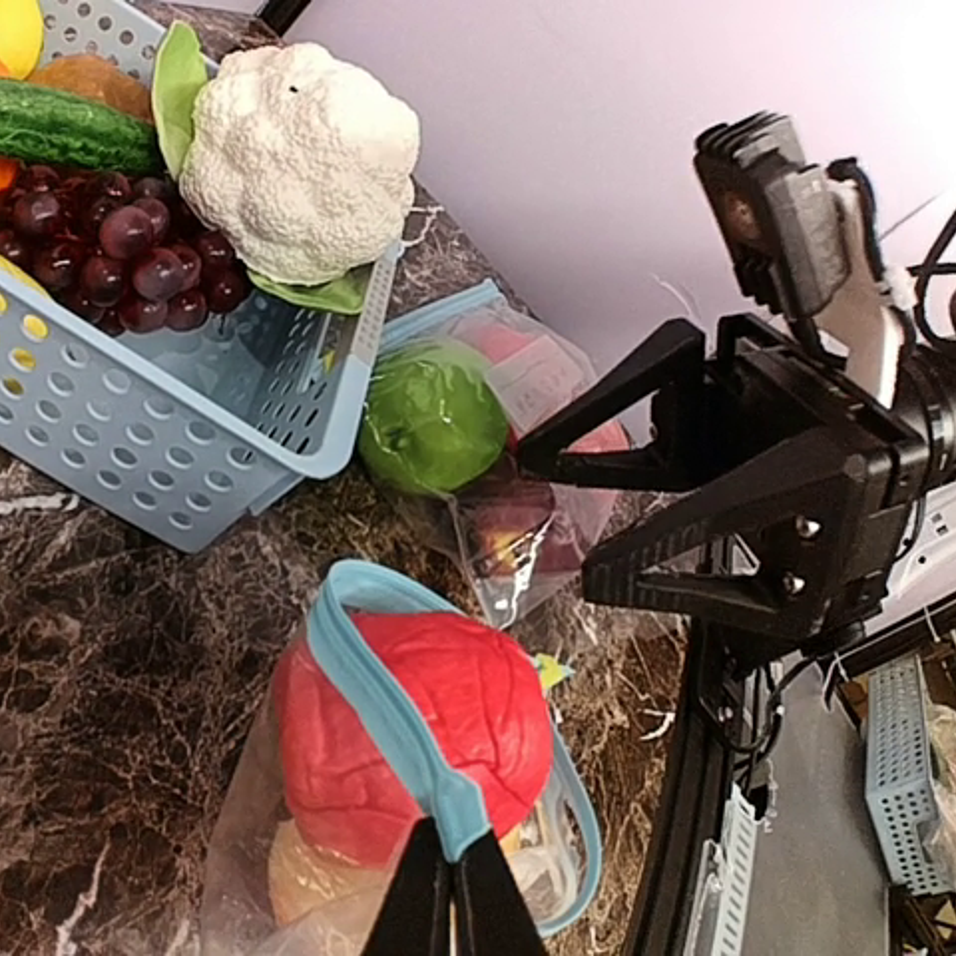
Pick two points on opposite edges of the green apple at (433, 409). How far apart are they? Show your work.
Physical span ≈ 7.1 cm
Edge pixels: (433, 341), (433, 492)
Span in pixels = 492 − 341 = 151 px
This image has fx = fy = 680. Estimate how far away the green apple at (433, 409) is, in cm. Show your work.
Depth = focal length × physical span / span in pixels = 680 × 7.1 / 151 = 32.0 cm
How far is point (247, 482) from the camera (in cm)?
21.0
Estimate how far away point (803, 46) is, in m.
0.481
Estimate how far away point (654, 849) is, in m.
0.351
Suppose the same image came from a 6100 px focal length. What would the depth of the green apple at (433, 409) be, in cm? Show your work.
Depth = focal length × physical span / span in pixels = 6100 × 7.1 / 151 = 286.8 cm
